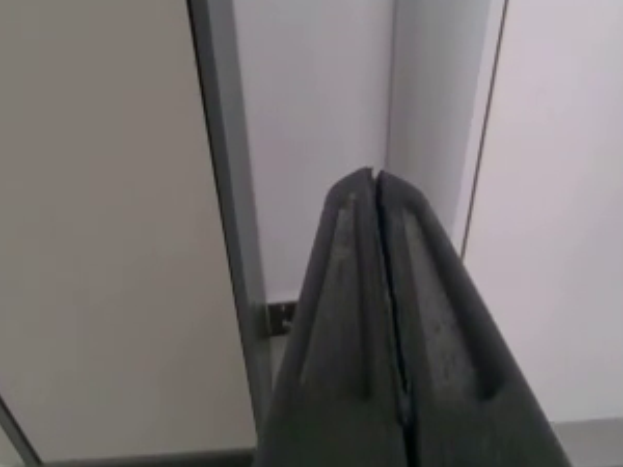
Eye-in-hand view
Query: Not the pixel distance, the real one: how far is point (279, 218) from point (73, 77)?
Result: Roughly 0.454 m
Query: Determine whether point (169, 69) is located at a distance greater than 0.2 m from the camera.
Result: Yes
Query: How distant is point (503, 65) from point (462, 79)?
Result: Roughly 0.043 m
Query: From point (457, 38), how far is point (204, 349)?
Result: Roughly 0.332 m
Query: quick q: point (279, 218) farther from cam than point (73, 77)?
Result: Yes
Query: Along the viewing direction, how far away is point (204, 349)?
Result: Roughly 0.592 m
